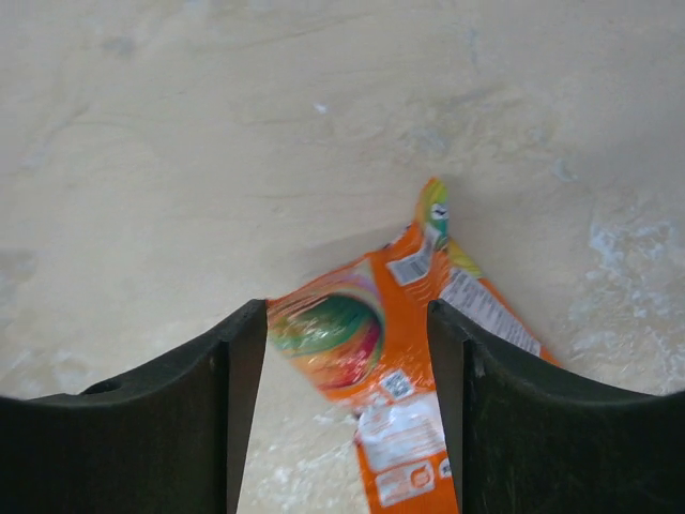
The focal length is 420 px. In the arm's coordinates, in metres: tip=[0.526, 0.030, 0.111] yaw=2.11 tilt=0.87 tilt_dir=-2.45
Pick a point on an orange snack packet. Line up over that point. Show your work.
Orange snack packet: at (398, 359)
Where the gripper would land: (368, 290)
Error right in the image ≈ 0.015 m
Error up in the image ≈ -0.032 m
Image right, in the arm's axes = (cos(yaw), sin(yaw)) = (cos(2.11), sin(2.11)) = (-0.513, 0.858)
Image up, in the arm's axes = (-sin(yaw), cos(yaw)) = (-0.858, -0.513)
Move = error right × image right + error up × image up = 0.015 × (-0.513, 0.858) + (-0.032) × (-0.858, -0.513) = (0.020, 0.029) m
Target = tip + move = (0.526, 0.030) + (0.020, 0.029) = (0.546, 0.059) m
Length of the move = √(0.020² + 0.029²) = 0.035 m
Lined up before the move (within 0.02 m)? 0.035 ≥ 0.02, so no
